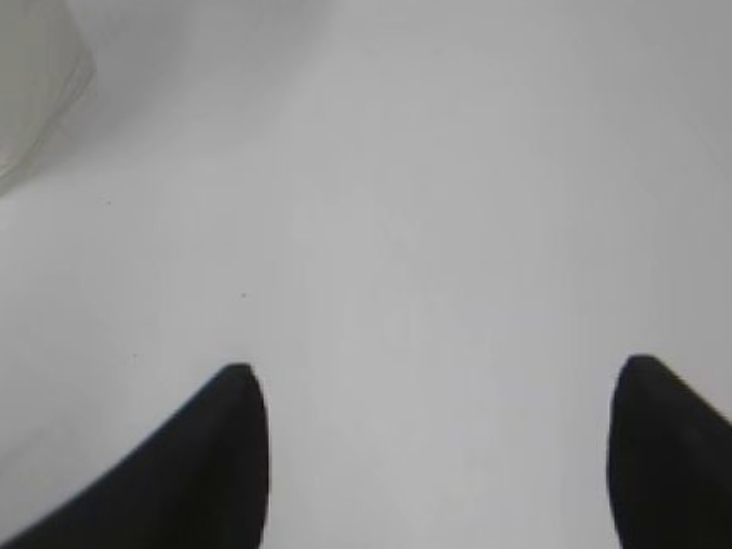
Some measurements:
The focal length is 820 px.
how much do we shift the wrist sideways to center the fingers on the bag near 0,59
Report lengths in mm.
=> 188 mm left
Robot, how far up or down in your own frame do you need to shift to line up with the bag near 0,59? Report lengths in mm.
=> 1 mm up
Quick one: depth of the bag near 0,59? Report lengths in mm.
=> About 364 mm
